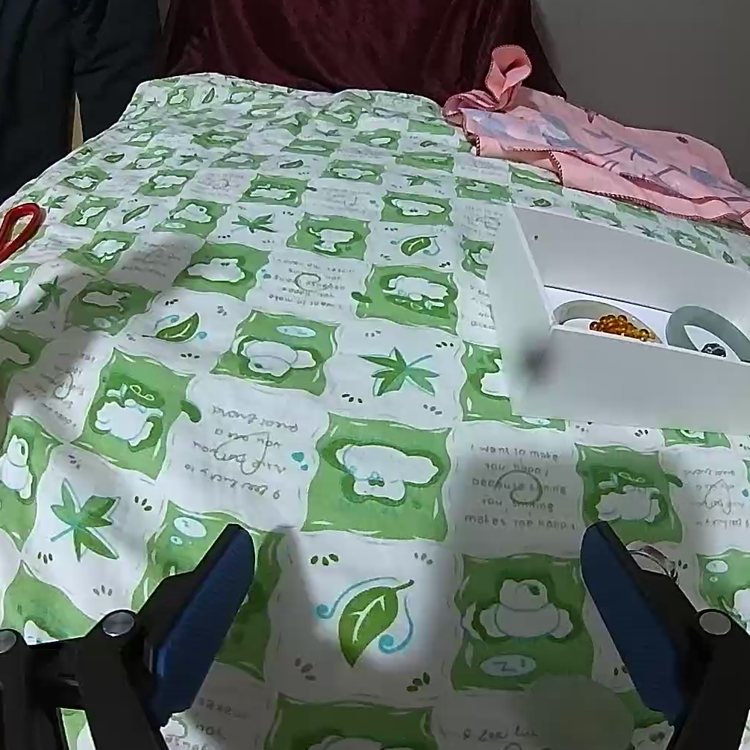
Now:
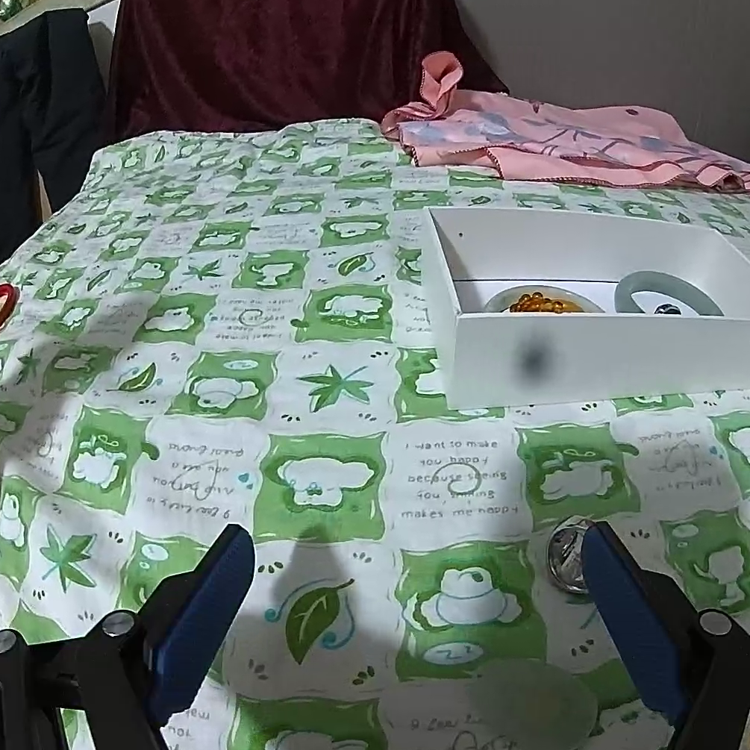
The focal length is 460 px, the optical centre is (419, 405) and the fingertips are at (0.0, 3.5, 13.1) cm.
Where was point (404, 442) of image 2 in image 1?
[469, 442]
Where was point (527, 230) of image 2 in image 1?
[600, 246]
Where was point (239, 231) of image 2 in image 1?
[295, 189]
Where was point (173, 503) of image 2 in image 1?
[215, 474]
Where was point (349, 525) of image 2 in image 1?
[411, 522]
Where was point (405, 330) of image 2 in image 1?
[470, 324]
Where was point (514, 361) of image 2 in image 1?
[588, 378]
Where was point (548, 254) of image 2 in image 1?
[612, 273]
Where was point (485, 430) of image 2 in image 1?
[547, 441]
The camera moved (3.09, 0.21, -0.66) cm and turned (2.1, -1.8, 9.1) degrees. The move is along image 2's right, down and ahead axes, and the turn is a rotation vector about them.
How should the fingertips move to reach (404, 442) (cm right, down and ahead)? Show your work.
Match in image 1: (469, 442)
Lens distortion: small
Corrected for the turn = (469, 442) rotated by (-2.1, 1.8, -9.1) degrees = (490, 450)
Parallax in x = 490 - 404 = 86 px
Pixels from centre = 490 - 419 = 71 px
Depth = (focal length · move right - pixels from centre · move ahead) / parallax = (460 · 3.09 - 71 · (-0.66)) / 86 = (1421.4 - (-46.86)) / 86 = 1468.26 / 86 = 17.1 cm
Right of the camera = (x - centre x) · depth / focal length = (404 - 419) · 17.1 / 460 = -0.6 cm
Down from the camera = (y - centre y) · depth / focal length = (442 - 405) · 17.1 / 460 = 1.4 cm
Offset = (right, down, depth) - fingertips = (-0.6, 1.4, 17.1) - (0.0, 3.5, 13.1) = (-0.6, -2.1, 4.0) cm
Between the fingers? no
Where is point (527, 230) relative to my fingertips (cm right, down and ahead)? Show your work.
Match in image 1: (600, 246)
Lens distortion: too large to triangulate
Depth ≈ 22.5 cm
Right of the camera ≈ 5.7 cm
Down from the camera ≈ -9.2 cm
Offset = (right, down, depth) - fingertips = (5.7, -9.2, 22.5) - (0.0, 3.5, 13.1) = (5.7, -12.7, 9.4) cm
Between the fingers? no
